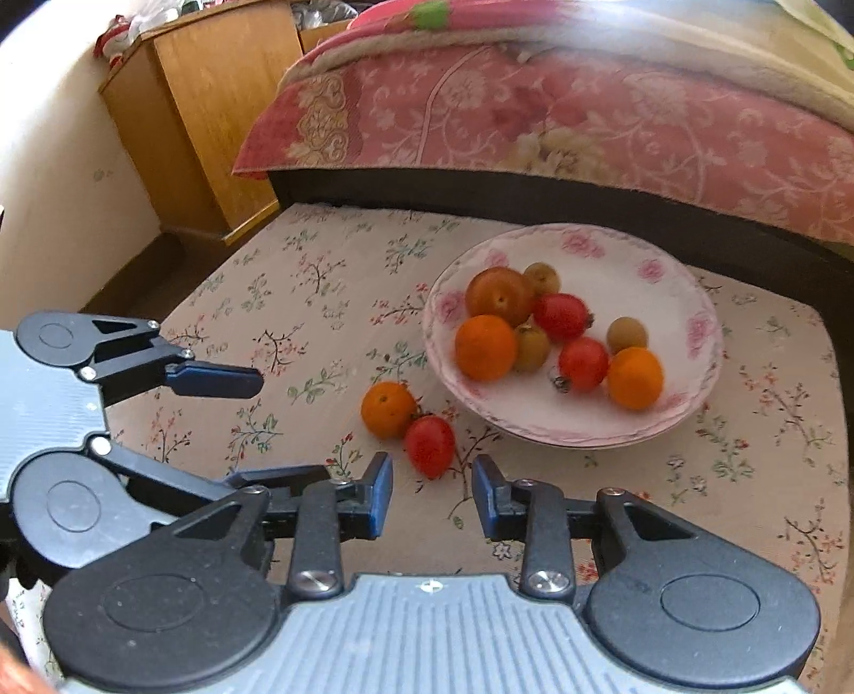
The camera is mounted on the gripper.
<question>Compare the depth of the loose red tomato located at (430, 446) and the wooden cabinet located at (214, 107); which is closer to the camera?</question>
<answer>the loose red tomato</answer>
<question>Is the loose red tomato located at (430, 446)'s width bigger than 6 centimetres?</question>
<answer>no</answer>
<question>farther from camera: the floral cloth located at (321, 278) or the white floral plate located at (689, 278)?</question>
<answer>the floral cloth</answer>
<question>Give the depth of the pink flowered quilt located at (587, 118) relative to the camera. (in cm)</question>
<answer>24 centimetres</answer>
